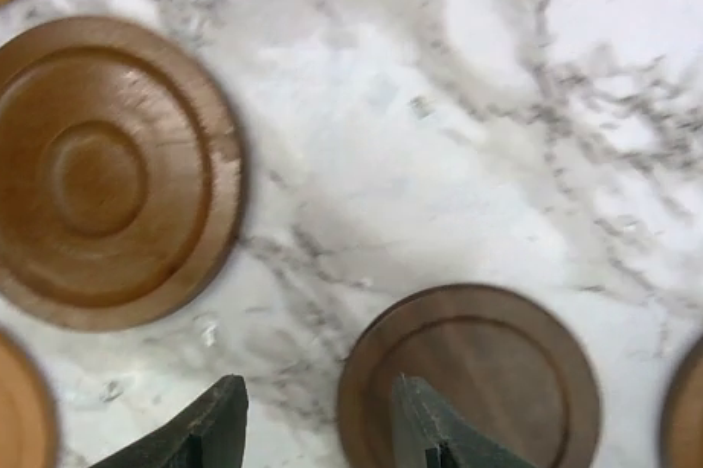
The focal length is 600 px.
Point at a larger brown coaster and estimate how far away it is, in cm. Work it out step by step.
Location: (93, 150)
Endpoints: (95, 17), (95, 330)
Apparent size = 330 - 17 = 313 px
Physical size ≈ 10.8 cm
Distance from the camera = focal length × physical size / apparent size = 600 × 10.8 / 313 = 20.7 cm
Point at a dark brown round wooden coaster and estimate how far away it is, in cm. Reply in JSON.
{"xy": [514, 371], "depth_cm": 20.2}
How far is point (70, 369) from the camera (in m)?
0.23
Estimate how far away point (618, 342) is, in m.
0.20
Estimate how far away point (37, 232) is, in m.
0.21
